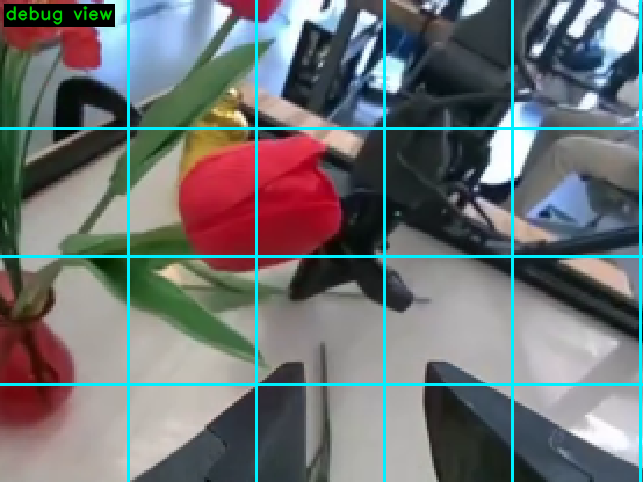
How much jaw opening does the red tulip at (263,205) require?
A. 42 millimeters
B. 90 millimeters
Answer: A
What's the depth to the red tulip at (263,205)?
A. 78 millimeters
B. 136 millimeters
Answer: B
